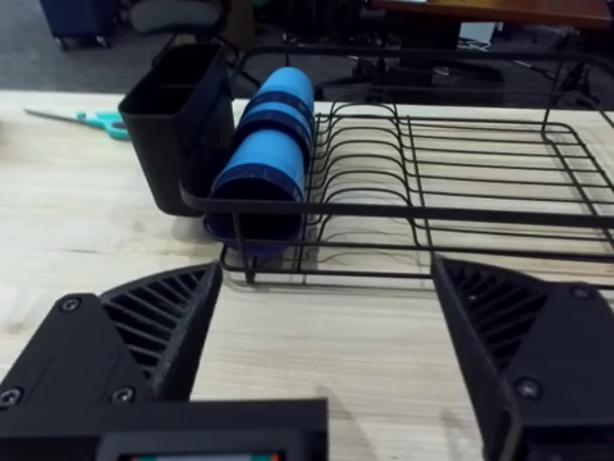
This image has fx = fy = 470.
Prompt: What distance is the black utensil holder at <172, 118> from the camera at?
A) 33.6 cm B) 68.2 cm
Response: A

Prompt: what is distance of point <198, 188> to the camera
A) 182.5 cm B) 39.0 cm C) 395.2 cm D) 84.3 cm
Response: B

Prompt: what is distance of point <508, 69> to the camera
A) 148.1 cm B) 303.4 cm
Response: B

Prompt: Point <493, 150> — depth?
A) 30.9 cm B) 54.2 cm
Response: B

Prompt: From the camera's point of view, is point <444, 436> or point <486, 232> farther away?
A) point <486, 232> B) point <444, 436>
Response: A

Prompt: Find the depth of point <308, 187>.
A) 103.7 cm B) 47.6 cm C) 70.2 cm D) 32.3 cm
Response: B

